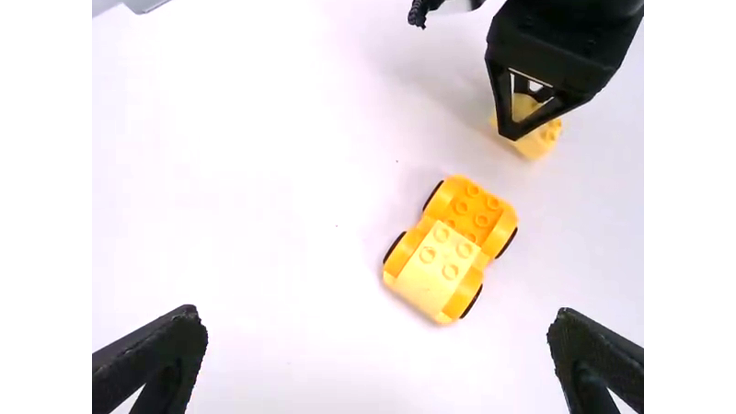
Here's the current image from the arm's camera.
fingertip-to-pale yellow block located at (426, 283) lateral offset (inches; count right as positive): 1.2
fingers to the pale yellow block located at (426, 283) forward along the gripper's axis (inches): 3.8
